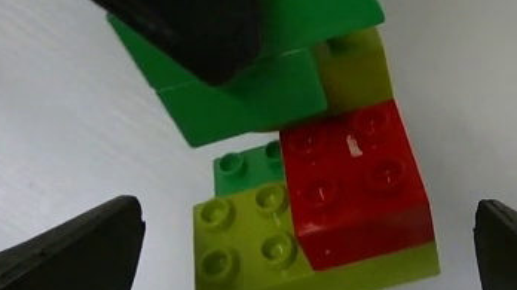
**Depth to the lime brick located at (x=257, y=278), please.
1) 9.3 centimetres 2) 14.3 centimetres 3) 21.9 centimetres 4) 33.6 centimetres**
2) 14.3 centimetres

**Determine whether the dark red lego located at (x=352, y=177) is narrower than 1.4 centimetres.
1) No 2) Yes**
1) No

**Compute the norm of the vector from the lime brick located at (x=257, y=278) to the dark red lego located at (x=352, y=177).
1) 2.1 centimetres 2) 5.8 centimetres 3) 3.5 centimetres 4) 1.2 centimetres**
3) 3.5 centimetres

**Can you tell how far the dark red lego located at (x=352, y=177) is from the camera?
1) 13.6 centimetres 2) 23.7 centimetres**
1) 13.6 centimetres

